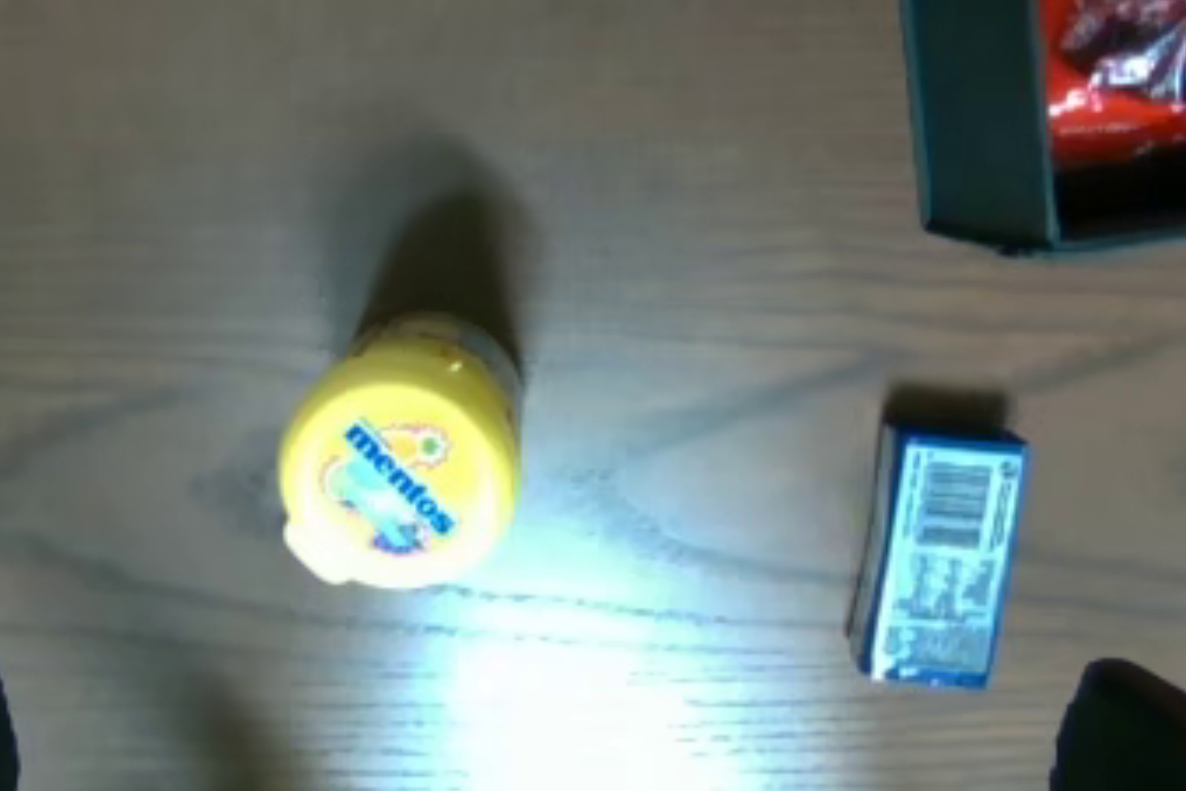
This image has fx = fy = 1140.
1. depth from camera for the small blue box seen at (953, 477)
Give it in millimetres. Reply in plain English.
Close to 329 millimeters.
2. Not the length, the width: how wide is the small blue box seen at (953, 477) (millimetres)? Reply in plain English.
Best guess: 41 millimeters.
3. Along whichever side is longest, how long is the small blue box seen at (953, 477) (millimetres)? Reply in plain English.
About 76 millimeters.
